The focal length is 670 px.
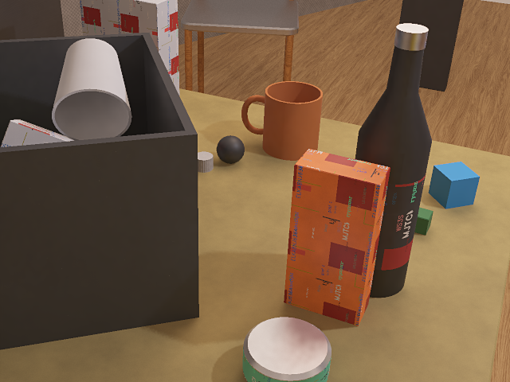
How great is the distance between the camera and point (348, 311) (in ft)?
2.337

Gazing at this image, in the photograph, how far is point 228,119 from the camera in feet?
3.784

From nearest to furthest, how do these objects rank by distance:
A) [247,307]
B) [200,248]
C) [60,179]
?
[60,179], [247,307], [200,248]

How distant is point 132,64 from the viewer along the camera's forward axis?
857mm

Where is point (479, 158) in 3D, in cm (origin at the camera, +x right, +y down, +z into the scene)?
(35.7, -5.1, 106.3)

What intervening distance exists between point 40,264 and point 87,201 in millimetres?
80

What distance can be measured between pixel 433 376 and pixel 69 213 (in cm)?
38.6

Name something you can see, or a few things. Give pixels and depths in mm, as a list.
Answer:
- mug [288, 118]: 999 mm
- cap [205, 161]: 982 mm

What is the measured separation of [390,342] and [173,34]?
0.591 meters

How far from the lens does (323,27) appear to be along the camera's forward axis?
13.103 feet

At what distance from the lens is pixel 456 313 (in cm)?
74.1

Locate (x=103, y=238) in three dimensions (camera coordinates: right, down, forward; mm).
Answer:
(-144, 45, 635)

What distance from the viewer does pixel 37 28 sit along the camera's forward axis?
1.252m

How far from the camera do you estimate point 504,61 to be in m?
3.589

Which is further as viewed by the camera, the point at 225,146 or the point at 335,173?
the point at 225,146

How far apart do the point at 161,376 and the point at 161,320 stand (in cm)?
7.4

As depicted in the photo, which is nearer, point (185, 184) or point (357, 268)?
point (185, 184)

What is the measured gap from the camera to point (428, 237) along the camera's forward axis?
34.13 inches
